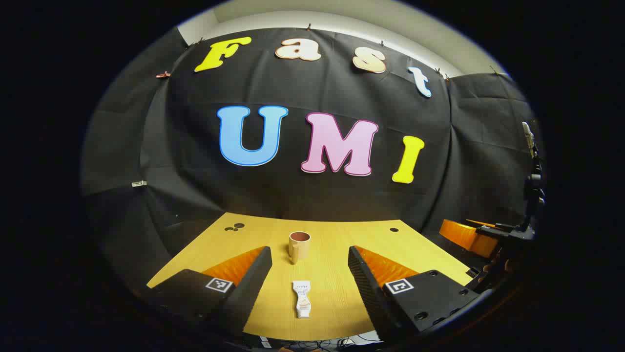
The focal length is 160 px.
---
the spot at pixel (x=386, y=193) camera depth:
780 mm
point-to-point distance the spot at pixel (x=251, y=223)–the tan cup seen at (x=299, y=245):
359 mm
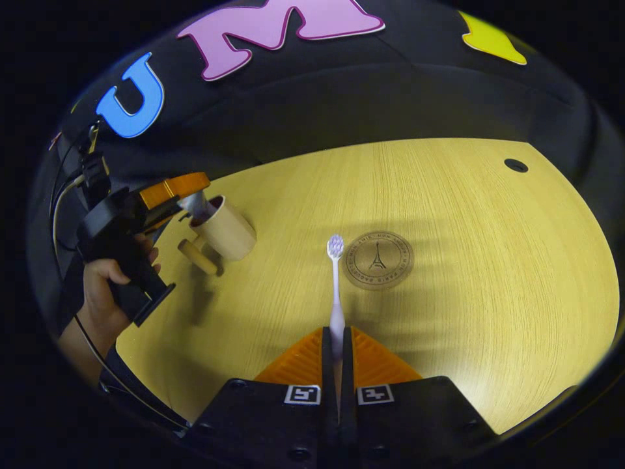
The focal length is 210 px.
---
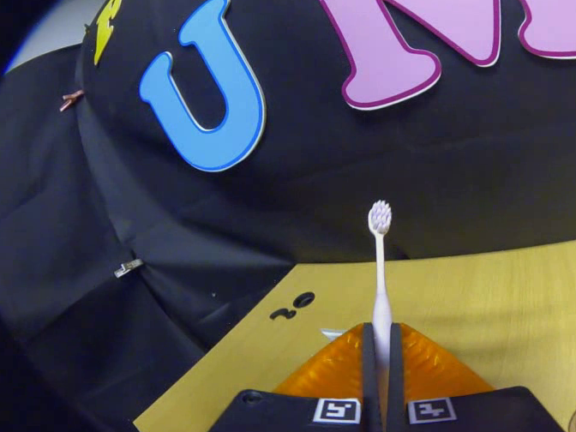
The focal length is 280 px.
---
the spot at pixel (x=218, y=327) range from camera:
872 mm
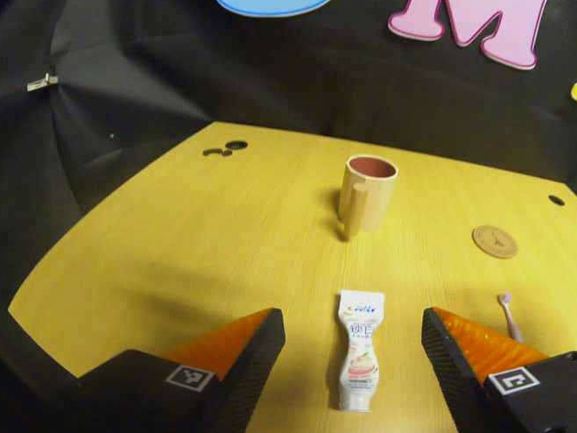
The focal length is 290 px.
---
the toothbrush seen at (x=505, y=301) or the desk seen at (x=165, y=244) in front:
The toothbrush
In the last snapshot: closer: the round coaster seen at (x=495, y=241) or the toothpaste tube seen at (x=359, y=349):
The toothpaste tube
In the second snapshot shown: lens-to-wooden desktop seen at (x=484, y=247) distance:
188 mm
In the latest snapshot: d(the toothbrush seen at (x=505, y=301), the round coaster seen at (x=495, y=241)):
144 mm
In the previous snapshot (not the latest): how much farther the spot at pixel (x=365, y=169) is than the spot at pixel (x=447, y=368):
291 mm
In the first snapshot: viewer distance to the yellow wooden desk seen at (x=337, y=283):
373 mm
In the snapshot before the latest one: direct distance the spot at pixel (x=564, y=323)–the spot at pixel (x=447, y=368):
271 mm
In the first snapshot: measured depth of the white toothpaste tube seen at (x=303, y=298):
289 mm
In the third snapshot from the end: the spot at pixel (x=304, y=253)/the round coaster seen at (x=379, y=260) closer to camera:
The round coaster seen at (x=379, y=260)
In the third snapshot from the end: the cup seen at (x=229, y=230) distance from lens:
297 mm
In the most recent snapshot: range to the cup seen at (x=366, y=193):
333 mm
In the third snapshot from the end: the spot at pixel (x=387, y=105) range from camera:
335 mm
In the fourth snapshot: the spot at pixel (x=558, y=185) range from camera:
514 mm
